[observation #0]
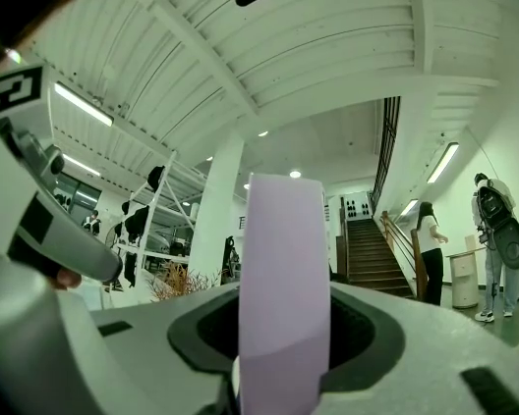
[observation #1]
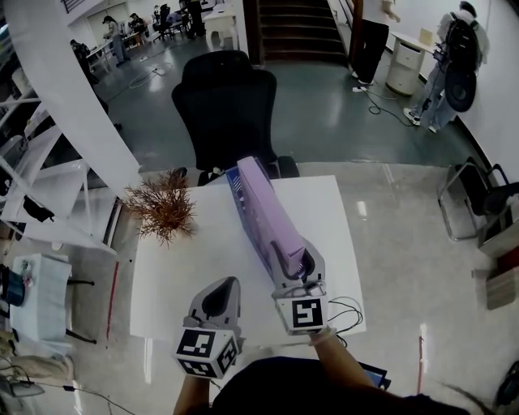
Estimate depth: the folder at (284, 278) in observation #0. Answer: About 0.07 m
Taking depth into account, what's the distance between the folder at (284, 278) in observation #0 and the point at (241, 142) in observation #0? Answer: About 2.09 m
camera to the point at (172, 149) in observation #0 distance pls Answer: About 2.65 m
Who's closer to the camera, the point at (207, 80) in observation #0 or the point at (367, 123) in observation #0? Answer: The point at (207, 80) in observation #0
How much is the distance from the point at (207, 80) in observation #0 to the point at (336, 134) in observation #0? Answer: About 5.26 m
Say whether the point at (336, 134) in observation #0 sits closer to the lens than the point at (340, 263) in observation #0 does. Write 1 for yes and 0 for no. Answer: 0
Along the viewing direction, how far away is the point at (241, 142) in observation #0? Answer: About 1.93 m
